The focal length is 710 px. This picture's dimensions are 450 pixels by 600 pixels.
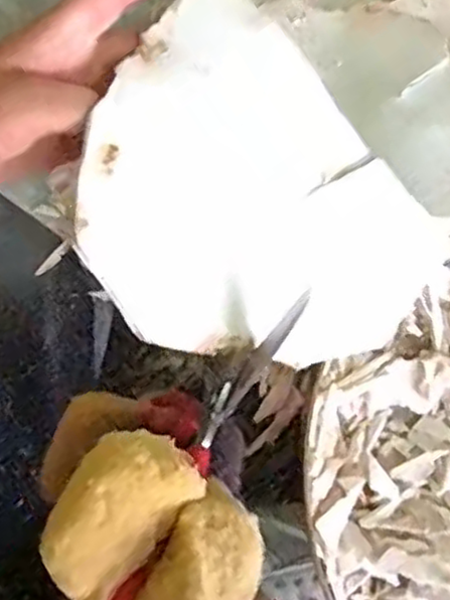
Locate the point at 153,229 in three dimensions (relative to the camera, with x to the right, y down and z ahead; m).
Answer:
(-0.030, -0.030, 0.300)

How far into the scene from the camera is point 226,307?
30.8 cm

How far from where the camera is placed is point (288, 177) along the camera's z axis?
1.041ft

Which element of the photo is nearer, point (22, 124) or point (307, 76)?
point (22, 124)

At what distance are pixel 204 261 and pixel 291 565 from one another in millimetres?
257

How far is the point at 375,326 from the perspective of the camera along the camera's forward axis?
32.3cm

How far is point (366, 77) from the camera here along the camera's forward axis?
1.237 feet

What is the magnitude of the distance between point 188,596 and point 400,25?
0.30m

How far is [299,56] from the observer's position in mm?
323

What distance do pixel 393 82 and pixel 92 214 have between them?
0.19 meters

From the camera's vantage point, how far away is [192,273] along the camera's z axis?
0.31 meters

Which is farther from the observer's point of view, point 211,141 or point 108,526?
point 211,141

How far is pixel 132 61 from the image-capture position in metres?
0.31

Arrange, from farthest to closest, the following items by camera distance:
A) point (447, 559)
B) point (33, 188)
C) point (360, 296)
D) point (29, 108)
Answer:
point (33, 188) > point (447, 559) > point (360, 296) > point (29, 108)

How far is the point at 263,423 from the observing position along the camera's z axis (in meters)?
0.40

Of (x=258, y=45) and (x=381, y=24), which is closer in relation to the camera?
(x=258, y=45)

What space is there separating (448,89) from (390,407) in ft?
0.57

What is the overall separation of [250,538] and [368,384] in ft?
0.42

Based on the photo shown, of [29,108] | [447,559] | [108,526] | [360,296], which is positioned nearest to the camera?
[108,526]

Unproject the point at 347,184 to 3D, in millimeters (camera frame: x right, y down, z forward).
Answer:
(57, -54, 325)

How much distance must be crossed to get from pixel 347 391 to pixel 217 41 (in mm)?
188

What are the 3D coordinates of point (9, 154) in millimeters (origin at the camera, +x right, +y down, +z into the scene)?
(-93, -63, 302)

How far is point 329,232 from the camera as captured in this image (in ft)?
1.05
